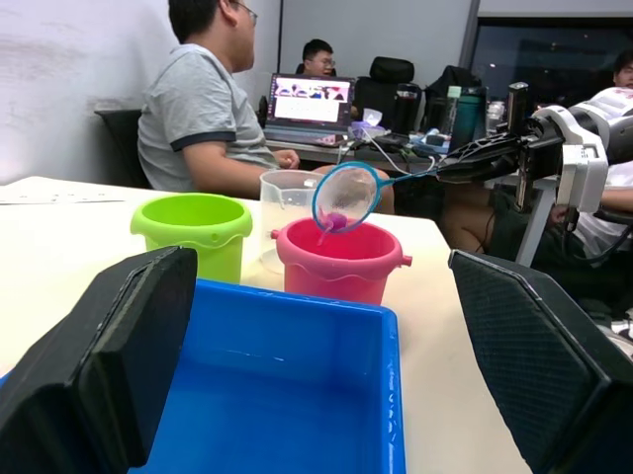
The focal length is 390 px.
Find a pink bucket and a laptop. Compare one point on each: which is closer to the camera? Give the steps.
Pink bucket: at (348, 269), depth ≈ 33.1 cm
Laptop: at (313, 98), depth ≈ 168.8 cm
Depths: 33.1 < 168.8
Closer to the camera: pink bucket
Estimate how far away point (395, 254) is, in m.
0.352
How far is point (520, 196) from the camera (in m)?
0.376
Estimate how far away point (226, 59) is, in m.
1.097
